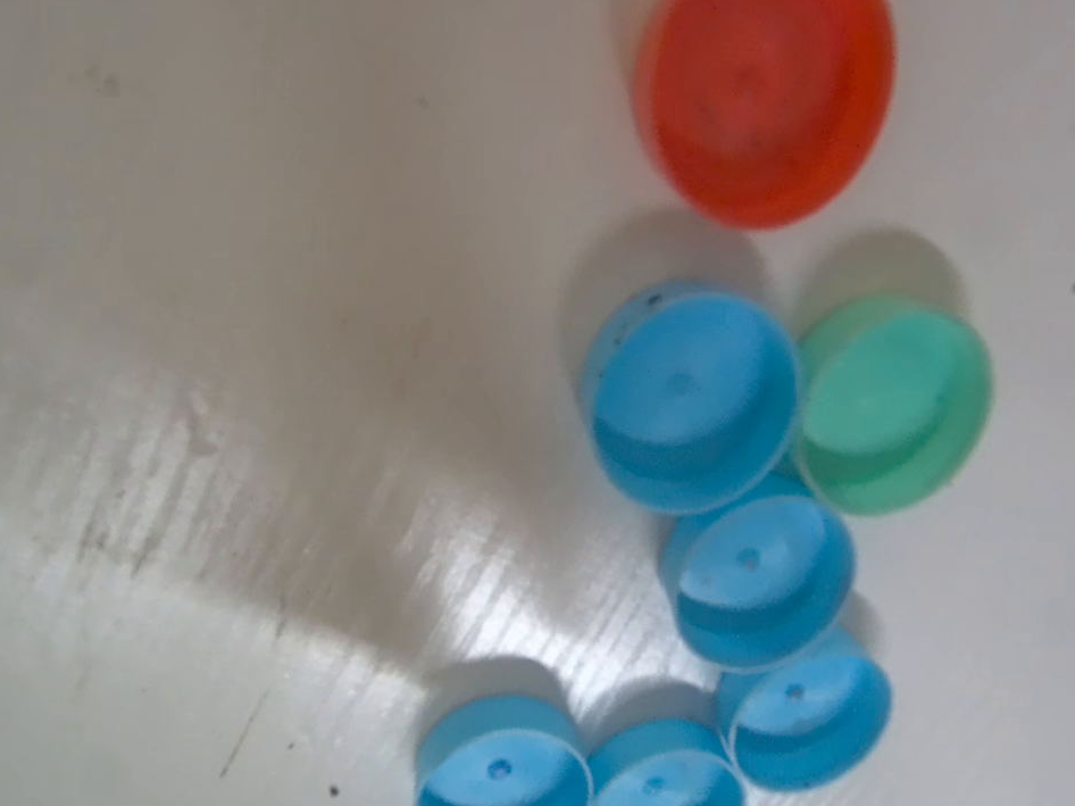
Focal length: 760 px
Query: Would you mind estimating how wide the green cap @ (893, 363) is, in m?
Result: Roughly 0.025 metres
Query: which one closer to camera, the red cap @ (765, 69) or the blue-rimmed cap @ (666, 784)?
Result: The red cap
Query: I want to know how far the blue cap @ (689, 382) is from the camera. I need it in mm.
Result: Roughly 94 millimetres
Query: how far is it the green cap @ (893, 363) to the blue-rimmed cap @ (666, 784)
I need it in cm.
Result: Roughly 7.1 centimetres
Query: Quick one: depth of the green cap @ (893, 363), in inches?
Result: Roughly 3.8 inches
